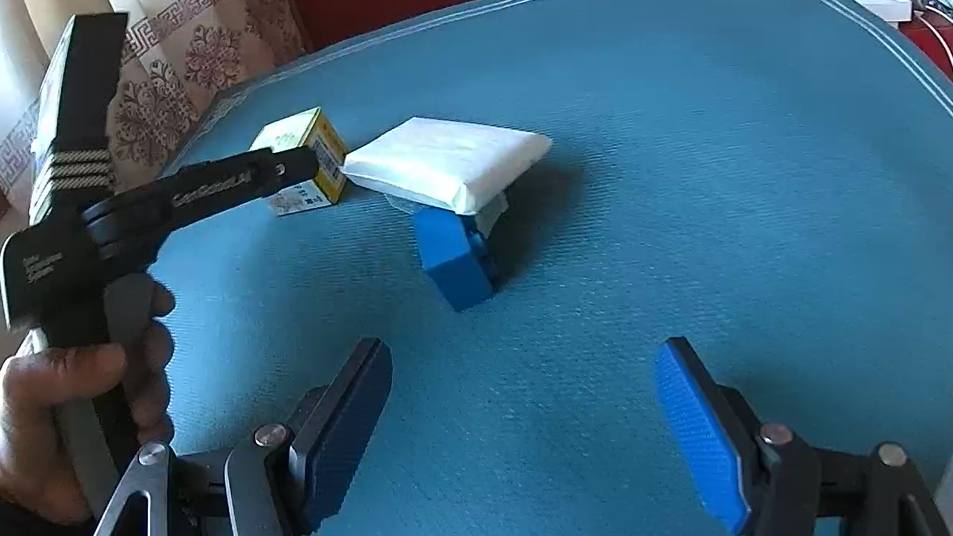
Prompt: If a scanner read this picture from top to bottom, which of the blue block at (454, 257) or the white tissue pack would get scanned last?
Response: the blue block

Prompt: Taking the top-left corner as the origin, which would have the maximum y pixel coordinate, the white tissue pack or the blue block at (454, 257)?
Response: the blue block

